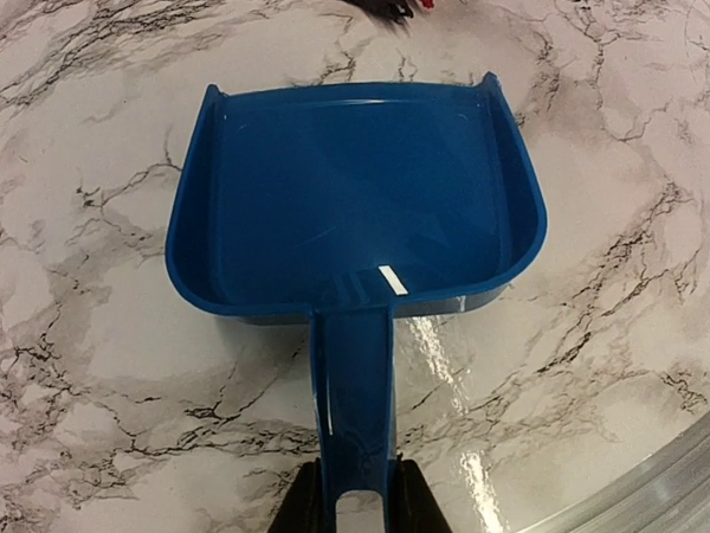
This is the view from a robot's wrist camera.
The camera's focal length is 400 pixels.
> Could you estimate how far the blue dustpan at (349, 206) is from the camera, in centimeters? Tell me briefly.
The camera sees the blue dustpan at (349, 206) at a depth of 14.5 cm.
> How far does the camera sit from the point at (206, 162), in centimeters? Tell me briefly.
From the viewpoint of this photo, the point at (206, 162) is 14.5 cm away.
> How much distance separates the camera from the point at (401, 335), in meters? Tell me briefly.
Measured from the camera, the point at (401, 335) is 0.154 m away.
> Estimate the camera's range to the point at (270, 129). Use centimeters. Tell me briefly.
The depth of the point at (270, 129) is 15.5 cm.
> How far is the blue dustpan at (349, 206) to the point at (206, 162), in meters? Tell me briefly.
The Euclidean distance from the blue dustpan at (349, 206) to the point at (206, 162) measures 0.059 m.
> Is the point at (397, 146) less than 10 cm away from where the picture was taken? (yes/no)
no
